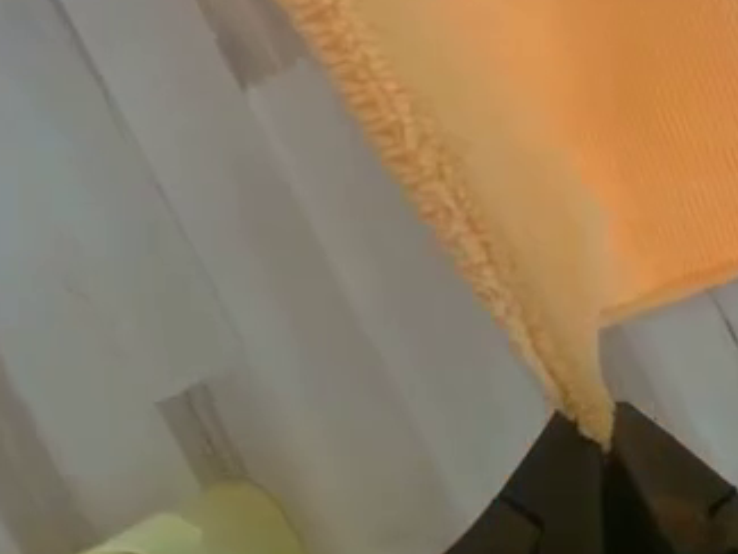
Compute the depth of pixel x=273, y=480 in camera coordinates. The distance between the lens and pixel x=273, y=480 is 278 millimetres.
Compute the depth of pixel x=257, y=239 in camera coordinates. The distance between the lens and pixel x=257, y=239 is 265 millimetres.
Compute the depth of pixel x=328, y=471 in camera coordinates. The distance between the lens and pixel x=328, y=471 is 270 millimetres.
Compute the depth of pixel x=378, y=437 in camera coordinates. The distance between the lens and pixel x=378, y=437 is 261 millimetres.
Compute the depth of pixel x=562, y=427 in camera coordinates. The distance between the lens and pixel x=562, y=427 is 92 millimetres.
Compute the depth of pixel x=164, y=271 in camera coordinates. The distance between the lens and pixel x=164, y=271 is 279 millimetres.
